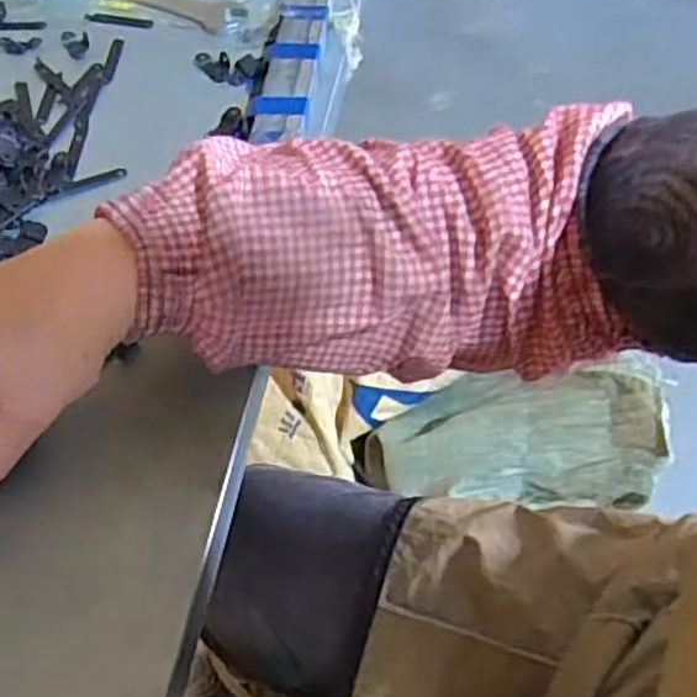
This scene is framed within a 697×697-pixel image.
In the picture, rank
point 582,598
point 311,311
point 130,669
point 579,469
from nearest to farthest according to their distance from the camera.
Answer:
1. point 130,669
2. point 311,311
3. point 582,598
4. point 579,469

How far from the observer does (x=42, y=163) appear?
0.459 meters

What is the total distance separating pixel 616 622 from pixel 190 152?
0.347m

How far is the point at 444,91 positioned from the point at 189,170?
167.5 cm

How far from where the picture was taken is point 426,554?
0.528 m

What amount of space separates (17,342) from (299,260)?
119 millimetres

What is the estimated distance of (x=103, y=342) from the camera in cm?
30.7

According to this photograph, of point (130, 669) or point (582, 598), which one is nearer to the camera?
point (130, 669)

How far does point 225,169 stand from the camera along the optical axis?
33.5 cm

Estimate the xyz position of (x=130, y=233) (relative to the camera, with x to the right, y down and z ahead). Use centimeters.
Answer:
(-8.9, -4.7, 31.3)

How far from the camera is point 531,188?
0.365 m

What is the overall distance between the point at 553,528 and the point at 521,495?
0.422 meters

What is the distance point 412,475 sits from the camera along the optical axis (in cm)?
103.3

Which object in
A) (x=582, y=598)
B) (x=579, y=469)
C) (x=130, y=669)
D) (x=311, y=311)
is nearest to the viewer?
(x=130, y=669)

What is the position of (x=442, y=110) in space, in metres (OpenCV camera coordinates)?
(0.197, -0.550, 1.918)

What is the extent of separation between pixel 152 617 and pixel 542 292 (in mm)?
217

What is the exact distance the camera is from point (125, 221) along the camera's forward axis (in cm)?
31.6

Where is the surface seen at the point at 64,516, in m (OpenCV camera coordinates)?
(-0.125, 0.073, 0.336)

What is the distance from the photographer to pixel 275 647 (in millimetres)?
549

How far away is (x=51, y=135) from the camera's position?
475mm

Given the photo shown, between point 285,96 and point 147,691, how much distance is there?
0.338 meters

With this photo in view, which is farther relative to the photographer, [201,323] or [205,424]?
[205,424]
